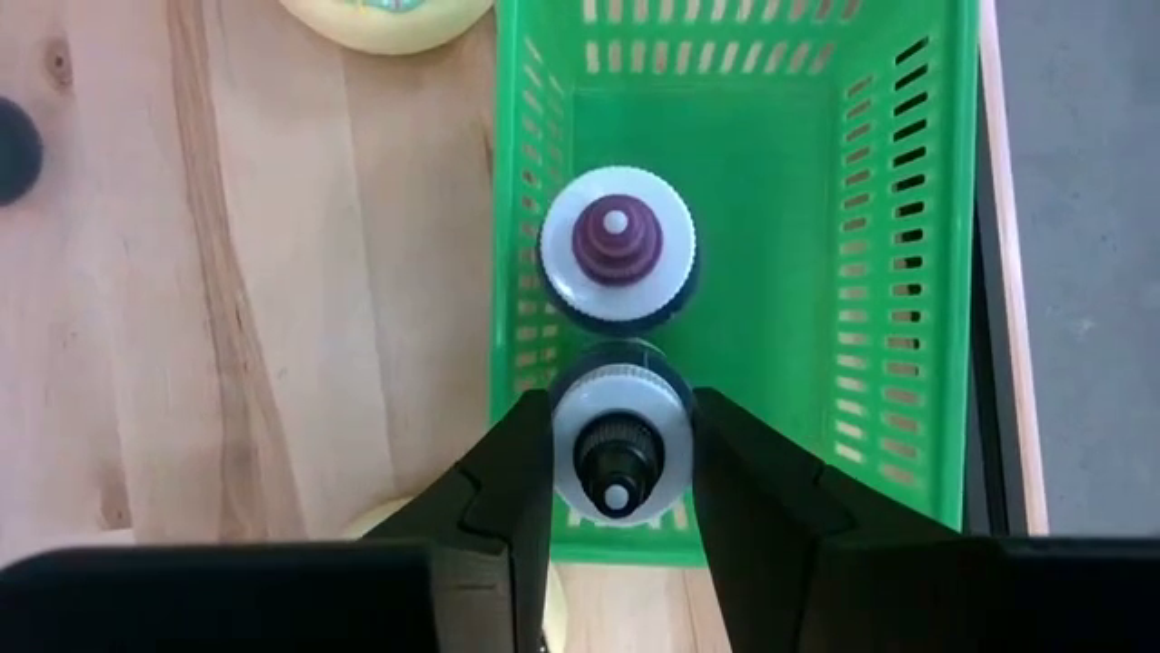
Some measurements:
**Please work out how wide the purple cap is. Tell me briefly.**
I'd say 1.6 cm.

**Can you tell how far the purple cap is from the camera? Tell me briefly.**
The depth is 10.4 cm.

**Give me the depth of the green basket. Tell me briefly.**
The green basket sits about 20.0 cm away.

